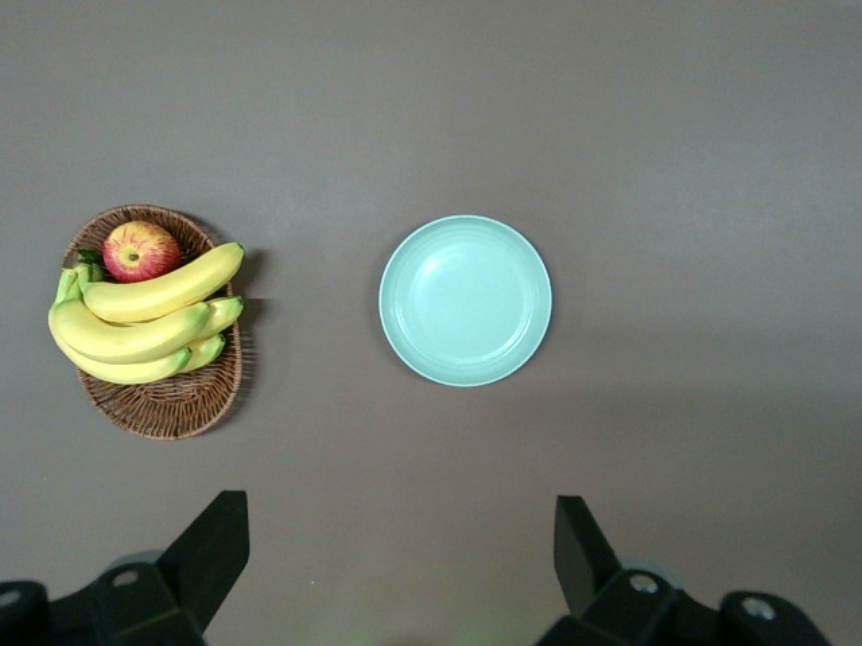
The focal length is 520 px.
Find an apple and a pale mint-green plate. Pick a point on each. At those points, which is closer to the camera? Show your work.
Apple: at (139, 252), depth ≈ 55.9 cm
Pale mint-green plate: at (465, 285), depth ≈ 62.0 cm
Depths: 55.9 < 62.0
Answer: apple
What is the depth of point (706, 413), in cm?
63.7
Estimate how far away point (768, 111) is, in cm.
58.7
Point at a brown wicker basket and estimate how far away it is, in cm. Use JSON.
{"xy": [183, 404], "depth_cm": 64.6}
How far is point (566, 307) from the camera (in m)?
0.62
